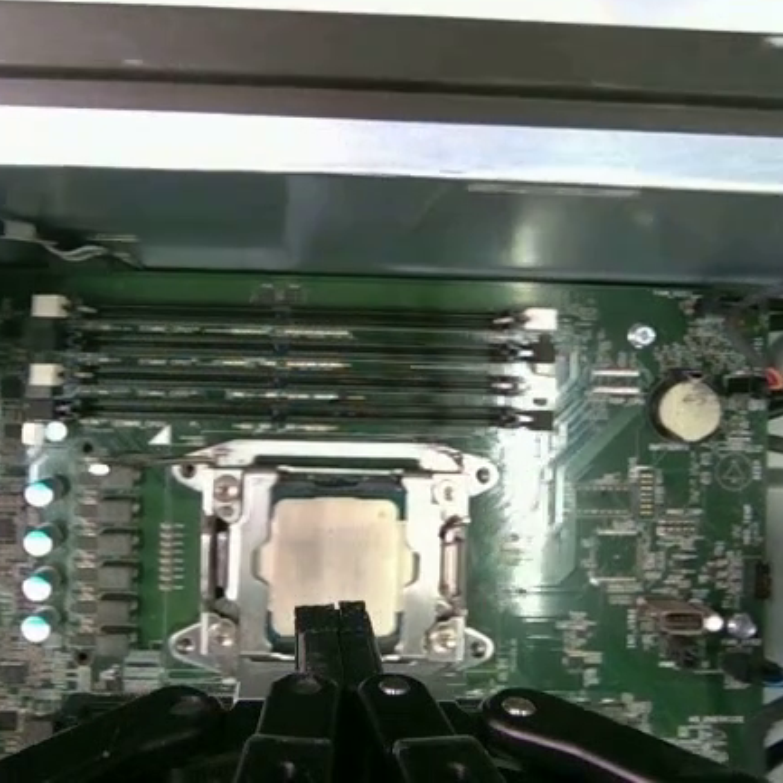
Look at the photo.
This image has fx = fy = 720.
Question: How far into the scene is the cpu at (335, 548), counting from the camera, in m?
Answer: The depth is 0.221 m.

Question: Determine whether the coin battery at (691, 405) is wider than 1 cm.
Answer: yes

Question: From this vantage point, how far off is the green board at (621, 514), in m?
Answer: Maybe 0.233 m.

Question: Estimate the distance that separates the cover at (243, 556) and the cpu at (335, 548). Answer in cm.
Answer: Around 2.9 cm, point to point.

